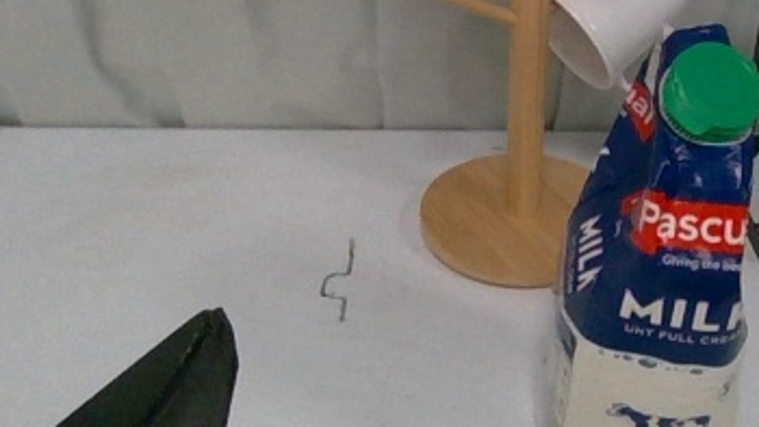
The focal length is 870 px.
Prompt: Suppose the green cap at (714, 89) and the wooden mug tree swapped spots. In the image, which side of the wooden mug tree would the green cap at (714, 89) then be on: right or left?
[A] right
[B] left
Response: [B] left

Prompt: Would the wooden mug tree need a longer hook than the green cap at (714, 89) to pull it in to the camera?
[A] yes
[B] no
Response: [A] yes

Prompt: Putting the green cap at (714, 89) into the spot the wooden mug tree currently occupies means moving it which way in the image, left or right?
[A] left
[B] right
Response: [A] left

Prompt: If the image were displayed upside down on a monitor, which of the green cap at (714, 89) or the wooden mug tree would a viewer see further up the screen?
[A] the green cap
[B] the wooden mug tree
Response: [B] the wooden mug tree

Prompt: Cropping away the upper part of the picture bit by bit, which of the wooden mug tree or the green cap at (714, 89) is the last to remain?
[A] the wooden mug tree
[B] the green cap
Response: [A] the wooden mug tree

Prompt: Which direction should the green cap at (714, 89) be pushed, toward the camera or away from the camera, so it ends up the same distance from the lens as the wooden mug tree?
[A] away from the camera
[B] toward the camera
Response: [A] away from the camera

